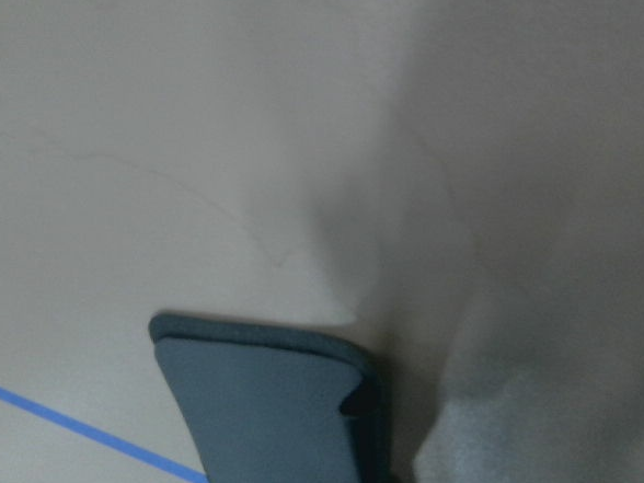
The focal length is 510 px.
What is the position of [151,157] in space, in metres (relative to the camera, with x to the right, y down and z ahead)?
(-0.051, -0.025, 0.150)

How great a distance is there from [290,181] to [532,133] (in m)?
0.061

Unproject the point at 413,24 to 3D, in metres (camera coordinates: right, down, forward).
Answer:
(0.019, -0.045, 0.105)

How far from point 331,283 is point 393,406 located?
47mm

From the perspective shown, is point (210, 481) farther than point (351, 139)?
Yes

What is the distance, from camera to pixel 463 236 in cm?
12.4

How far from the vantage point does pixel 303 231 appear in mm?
142

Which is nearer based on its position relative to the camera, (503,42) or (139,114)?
(503,42)

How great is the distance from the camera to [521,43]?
9.9cm

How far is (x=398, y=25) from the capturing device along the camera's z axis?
4.17 inches

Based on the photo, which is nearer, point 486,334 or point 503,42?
point 503,42

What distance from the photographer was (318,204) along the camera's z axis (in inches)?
5.34

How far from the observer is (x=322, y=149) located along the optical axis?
127mm

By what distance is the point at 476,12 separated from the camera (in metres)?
0.099

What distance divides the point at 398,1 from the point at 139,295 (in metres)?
0.134

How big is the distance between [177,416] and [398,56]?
172mm

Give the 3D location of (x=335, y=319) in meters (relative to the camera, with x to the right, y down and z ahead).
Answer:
(0.004, 0.024, 0.153)

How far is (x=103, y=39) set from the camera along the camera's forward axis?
137 mm

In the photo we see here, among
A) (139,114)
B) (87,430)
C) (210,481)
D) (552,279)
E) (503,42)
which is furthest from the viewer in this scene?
(87,430)

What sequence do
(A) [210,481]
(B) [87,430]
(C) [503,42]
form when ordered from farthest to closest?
(B) [87,430]
(A) [210,481]
(C) [503,42]

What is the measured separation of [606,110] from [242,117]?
8.4 centimetres

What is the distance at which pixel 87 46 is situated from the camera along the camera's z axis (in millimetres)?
140

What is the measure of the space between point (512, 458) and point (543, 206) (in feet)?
0.274
